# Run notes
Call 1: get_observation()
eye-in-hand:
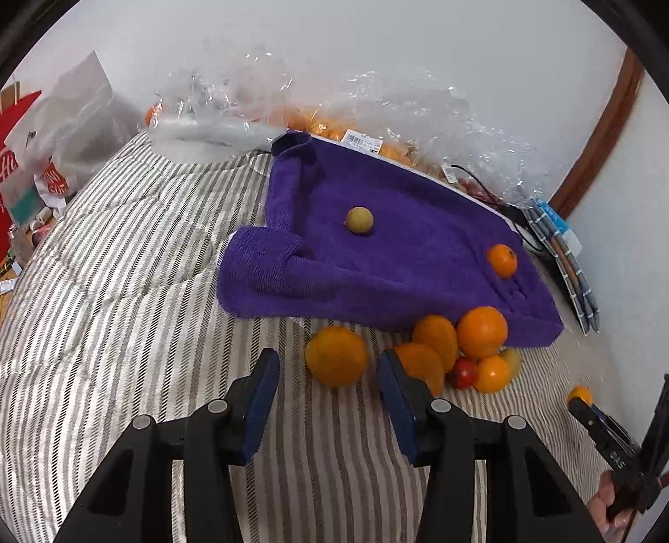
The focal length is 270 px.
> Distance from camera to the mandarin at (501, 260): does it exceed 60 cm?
No.
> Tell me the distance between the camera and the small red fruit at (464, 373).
16.1 cm.
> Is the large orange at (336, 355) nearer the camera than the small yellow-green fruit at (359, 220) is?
Yes.
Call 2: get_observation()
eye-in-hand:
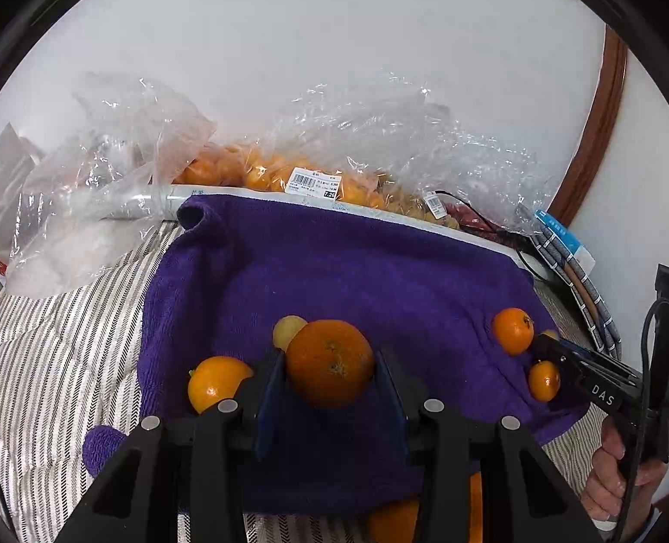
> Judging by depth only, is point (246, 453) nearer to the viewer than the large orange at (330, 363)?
Yes.
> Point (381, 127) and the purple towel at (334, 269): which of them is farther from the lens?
Point (381, 127).
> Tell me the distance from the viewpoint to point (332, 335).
11.0 cm.
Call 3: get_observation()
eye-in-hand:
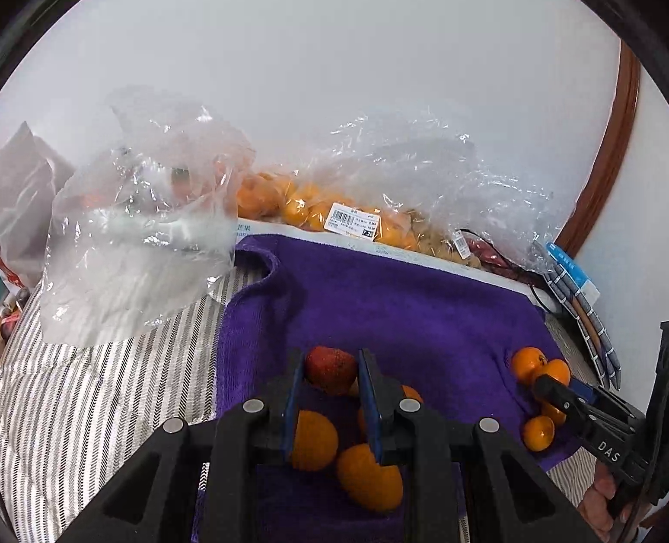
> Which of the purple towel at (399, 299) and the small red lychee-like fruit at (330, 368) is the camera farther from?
The purple towel.
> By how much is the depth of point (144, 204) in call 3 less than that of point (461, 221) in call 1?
19.7 cm.
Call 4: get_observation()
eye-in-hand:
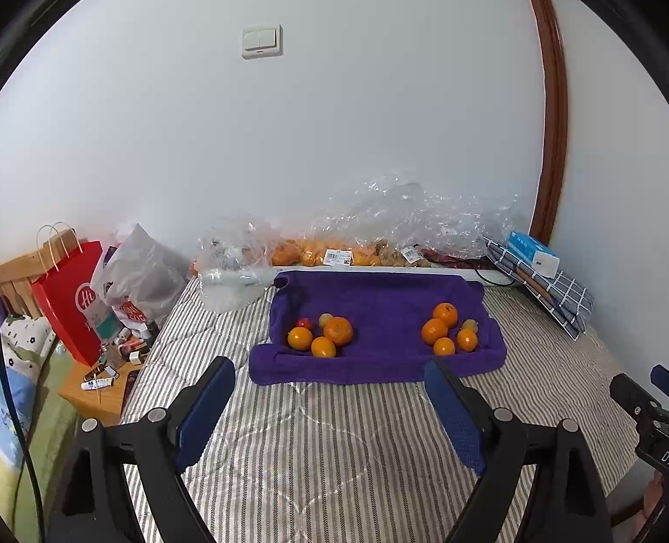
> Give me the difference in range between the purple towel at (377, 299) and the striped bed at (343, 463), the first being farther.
24.7 cm.
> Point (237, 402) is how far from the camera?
28.3 cm.
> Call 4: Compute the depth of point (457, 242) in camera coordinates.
55.4 cm.
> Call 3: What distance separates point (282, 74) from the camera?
26.4 cm.
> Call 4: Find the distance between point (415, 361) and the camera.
30.7 cm.
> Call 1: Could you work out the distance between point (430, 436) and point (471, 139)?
51.6 cm.
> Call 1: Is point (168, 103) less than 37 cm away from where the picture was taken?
Yes.
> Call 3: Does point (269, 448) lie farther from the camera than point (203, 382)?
No.
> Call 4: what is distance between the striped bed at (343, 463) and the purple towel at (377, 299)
29.6 cm.
